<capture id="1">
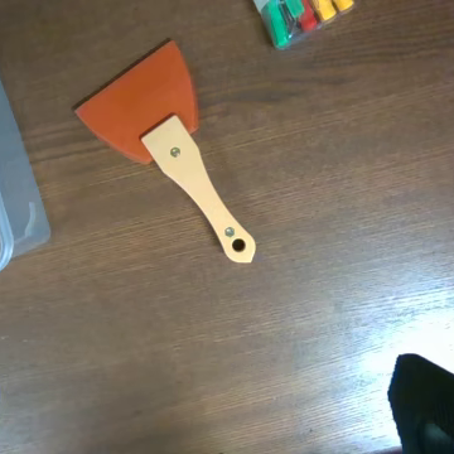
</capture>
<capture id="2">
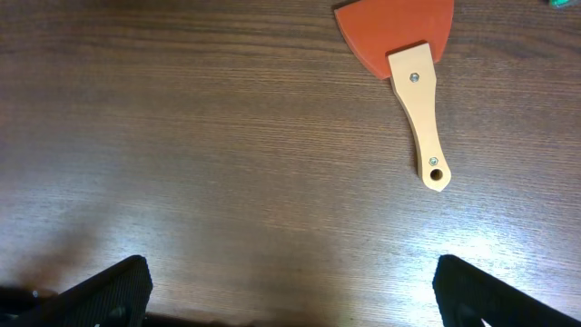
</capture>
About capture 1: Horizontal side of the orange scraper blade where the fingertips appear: right
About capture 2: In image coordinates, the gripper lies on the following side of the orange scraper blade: left.
